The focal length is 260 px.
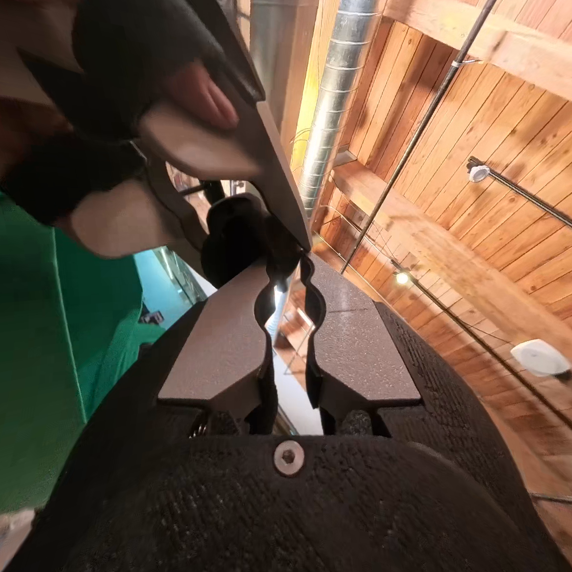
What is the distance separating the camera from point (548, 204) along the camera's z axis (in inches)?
64.65

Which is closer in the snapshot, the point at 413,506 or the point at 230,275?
the point at 413,506

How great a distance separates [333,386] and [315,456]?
0.066ft

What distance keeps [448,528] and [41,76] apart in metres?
0.137

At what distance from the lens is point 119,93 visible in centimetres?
7.4

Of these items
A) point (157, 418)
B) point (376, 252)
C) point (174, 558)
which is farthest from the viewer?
point (376, 252)

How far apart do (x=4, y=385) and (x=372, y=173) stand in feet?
9.494

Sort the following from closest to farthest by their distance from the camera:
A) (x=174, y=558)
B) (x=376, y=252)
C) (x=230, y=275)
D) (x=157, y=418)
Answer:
(x=174, y=558) → (x=157, y=418) → (x=230, y=275) → (x=376, y=252)

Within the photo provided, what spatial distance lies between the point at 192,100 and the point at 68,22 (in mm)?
33

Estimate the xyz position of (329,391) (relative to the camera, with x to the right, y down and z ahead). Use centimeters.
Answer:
(1.2, 2.8, 7.1)

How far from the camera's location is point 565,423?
224.0 cm

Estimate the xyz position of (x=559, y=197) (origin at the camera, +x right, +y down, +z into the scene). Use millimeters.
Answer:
(1742, -570, 1614)

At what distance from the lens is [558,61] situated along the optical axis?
1134mm

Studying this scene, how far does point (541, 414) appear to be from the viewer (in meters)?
2.384

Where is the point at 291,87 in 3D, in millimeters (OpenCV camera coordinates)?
(40, -1586, 2020)

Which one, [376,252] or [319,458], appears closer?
[319,458]

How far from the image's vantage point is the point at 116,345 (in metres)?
0.433

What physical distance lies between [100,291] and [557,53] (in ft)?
6.560

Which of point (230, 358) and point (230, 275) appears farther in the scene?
point (230, 275)

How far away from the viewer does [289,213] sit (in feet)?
0.383

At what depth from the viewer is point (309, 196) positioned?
2.339 metres

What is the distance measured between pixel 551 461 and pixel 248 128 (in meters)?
3.882

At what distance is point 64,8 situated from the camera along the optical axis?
0.066 metres
